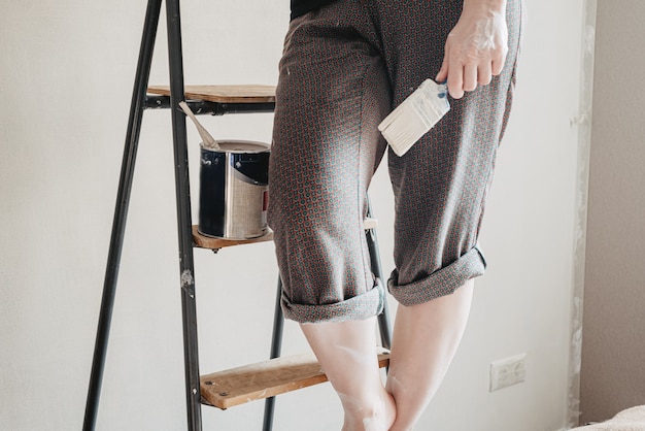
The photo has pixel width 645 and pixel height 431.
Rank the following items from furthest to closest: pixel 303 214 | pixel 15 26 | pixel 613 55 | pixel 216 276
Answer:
pixel 613 55
pixel 216 276
pixel 15 26
pixel 303 214

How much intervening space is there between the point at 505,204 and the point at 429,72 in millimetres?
978

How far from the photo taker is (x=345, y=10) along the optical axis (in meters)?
0.90

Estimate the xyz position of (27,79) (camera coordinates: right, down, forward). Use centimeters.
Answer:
(-48, -22, 119)

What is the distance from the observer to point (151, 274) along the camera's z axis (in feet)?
4.49

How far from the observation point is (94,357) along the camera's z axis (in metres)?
1.13

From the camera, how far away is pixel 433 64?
2.93 feet

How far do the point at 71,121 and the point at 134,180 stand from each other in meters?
0.15

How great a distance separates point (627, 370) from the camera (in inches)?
74.3

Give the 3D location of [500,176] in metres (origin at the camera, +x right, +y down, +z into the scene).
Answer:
(0.43, -0.09, 1.79)

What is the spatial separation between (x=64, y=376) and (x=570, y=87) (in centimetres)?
136

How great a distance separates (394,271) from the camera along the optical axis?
3.29 ft

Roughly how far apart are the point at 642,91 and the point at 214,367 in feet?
3.90

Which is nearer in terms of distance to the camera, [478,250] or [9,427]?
[478,250]

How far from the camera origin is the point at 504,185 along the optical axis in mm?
1794

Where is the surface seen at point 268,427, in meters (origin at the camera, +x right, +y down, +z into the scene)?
(-0.10, 0.40, 1.38)

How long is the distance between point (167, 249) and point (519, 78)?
0.95m

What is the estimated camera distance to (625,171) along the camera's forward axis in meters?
1.83

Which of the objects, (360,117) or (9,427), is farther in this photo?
(9,427)

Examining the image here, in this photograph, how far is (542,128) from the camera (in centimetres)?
183

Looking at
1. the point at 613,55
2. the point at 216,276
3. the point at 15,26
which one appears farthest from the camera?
the point at 613,55

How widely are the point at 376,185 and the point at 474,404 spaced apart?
2.23 feet
